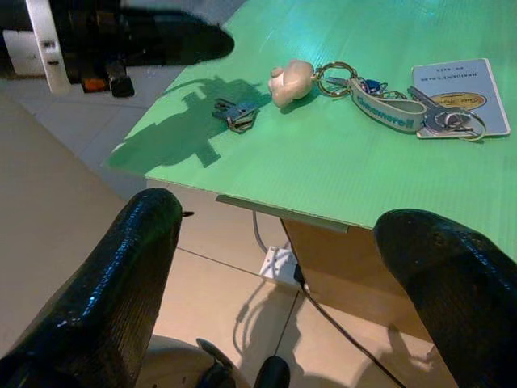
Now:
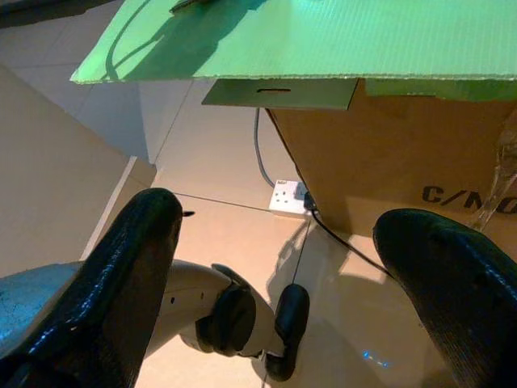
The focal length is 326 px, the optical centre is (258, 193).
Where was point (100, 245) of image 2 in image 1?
on the gripper
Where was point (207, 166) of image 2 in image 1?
[203, 221]
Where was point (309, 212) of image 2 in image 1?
[298, 284]
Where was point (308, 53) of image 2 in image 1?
[317, 193]
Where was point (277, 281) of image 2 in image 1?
[259, 350]
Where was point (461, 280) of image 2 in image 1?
on the gripper
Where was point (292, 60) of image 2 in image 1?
[302, 196]
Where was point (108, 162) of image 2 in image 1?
[107, 206]
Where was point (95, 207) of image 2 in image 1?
[87, 250]
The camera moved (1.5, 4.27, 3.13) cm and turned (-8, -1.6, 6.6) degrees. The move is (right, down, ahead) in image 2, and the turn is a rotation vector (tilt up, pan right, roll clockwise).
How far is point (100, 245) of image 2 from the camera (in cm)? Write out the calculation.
In image 1: it moves with the camera, so can't triangulate
Depth ≈ 7.0 cm
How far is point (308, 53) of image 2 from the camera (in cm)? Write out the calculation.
In image 1: (317, 193)
Lens distortion: small
Corrected for the turn = (317, 193) rotated by (8, 1.6, -6.6) degrees = (324, 140)
Parallax in y = 140 - 53 = 87 px
Pixels from centre = 140 - 193 = -53 px
Depth = (focal length · move down - pixels from centre · move ahead) / parallax = (326 · 4.27 - (-53) · 3.13) / 87 = (1392.02 - (-165.89)) / 87 = 1557.91 / 87 = 17.9 cm
